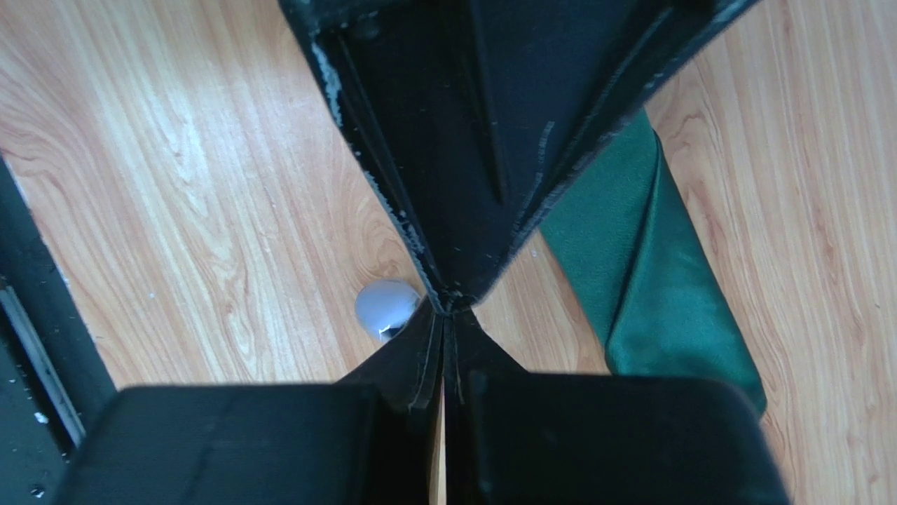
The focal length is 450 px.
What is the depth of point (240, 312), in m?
0.255
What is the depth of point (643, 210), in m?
0.263
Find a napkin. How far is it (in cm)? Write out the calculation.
Pixel: (652, 284)
Edges: (585, 313), (707, 261)
Apparent size = √((707 - 585)² + (313 - 261)²) = 133 px
True size ≈ 8.0 cm
Depth = focal length · true size / apparent size = 450 · 8.0 / 133 = 27.1 cm
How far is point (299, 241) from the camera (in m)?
0.255
